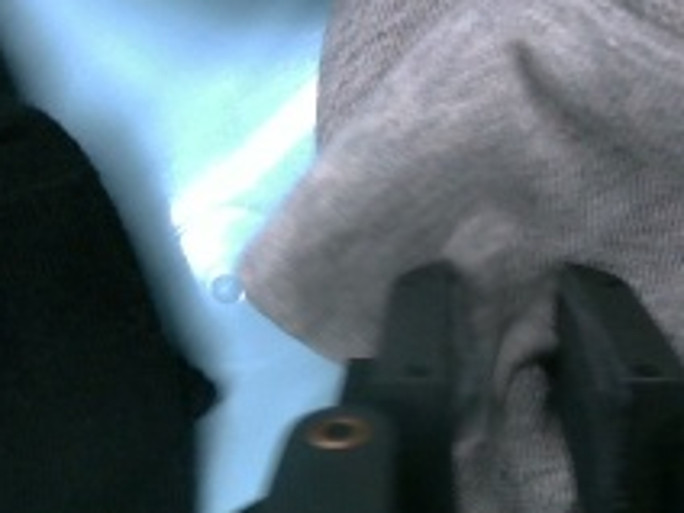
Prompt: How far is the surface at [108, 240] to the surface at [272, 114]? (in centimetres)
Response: Somewhere around 3.1 centimetres.

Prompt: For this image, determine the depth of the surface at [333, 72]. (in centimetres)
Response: Roughly 10.8 centimetres.

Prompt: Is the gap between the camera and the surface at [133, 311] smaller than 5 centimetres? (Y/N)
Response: N

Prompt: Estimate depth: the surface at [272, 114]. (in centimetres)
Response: Looks like 11.4 centimetres.

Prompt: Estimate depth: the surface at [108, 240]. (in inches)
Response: Close to 4.3 inches.

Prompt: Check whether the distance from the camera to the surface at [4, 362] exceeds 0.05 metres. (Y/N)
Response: Y

